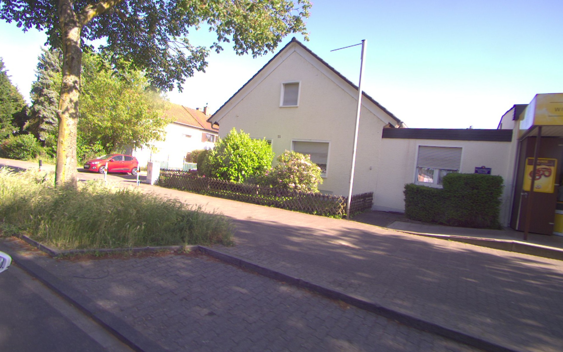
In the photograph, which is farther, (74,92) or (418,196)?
(418,196)

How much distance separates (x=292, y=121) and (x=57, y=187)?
29.7 ft

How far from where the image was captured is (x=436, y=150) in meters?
10.2

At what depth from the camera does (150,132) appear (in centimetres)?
2425

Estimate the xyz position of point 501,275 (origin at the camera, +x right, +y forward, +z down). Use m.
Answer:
(3.69, 4.87, 1.48)

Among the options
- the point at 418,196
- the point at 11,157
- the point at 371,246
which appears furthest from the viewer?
the point at 11,157

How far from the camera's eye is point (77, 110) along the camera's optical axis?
6.69m

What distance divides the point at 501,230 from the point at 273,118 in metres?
9.65

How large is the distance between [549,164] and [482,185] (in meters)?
1.68

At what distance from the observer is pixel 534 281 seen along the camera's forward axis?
4.73 meters

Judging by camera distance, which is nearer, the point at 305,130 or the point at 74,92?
the point at 74,92

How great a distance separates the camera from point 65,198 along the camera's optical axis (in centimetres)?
529

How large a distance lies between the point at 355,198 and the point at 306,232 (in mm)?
3354

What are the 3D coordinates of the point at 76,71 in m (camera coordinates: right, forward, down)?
(-4.69, 6.59, -2.46)

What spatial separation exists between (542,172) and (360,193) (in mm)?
5428

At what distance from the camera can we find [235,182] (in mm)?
11719

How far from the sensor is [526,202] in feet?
26.1

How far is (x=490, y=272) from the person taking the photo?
4959 millimetres

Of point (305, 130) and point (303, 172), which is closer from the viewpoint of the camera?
point (303, 172)

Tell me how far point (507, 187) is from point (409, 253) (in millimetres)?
5739

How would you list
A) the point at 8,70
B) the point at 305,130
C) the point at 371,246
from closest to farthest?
the point at 371,246
the point at 305,130
the point at 8,70

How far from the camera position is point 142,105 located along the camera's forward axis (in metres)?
24.4

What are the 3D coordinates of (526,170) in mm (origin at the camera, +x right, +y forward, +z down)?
(6722, 7967, -353)
